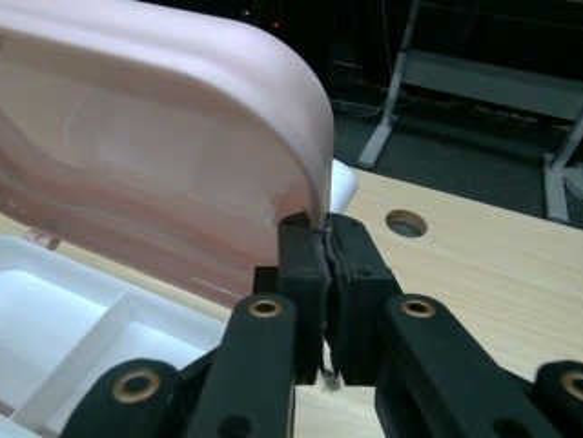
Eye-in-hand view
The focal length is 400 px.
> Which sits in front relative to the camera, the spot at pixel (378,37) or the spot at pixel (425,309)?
the spot at pixel (425,309)
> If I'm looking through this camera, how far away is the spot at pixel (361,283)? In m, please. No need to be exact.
0.08 metres
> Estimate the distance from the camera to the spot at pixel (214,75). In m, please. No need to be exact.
0.08 metres
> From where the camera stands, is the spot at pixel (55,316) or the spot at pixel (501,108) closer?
the spot at pixel (55,316)
